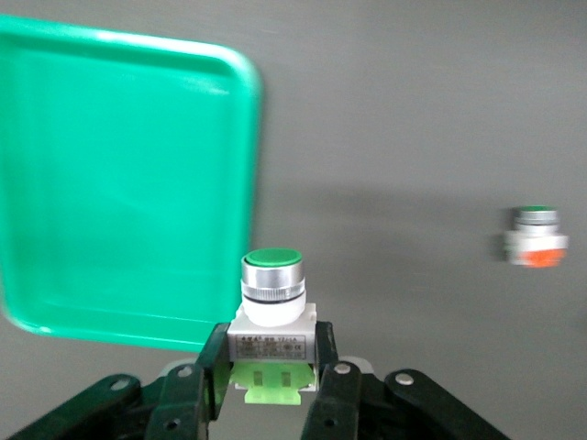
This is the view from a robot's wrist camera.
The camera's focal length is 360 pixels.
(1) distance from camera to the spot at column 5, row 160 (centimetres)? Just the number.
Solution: 35.0
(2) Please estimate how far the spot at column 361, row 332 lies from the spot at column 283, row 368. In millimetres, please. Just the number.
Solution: 311
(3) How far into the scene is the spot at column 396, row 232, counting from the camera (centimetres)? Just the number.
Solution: 39.5
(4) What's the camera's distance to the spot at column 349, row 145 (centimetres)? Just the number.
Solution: 36.5
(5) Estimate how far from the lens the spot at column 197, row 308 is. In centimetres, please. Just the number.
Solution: 42.5
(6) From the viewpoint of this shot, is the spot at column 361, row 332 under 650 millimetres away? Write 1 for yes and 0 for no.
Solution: 1
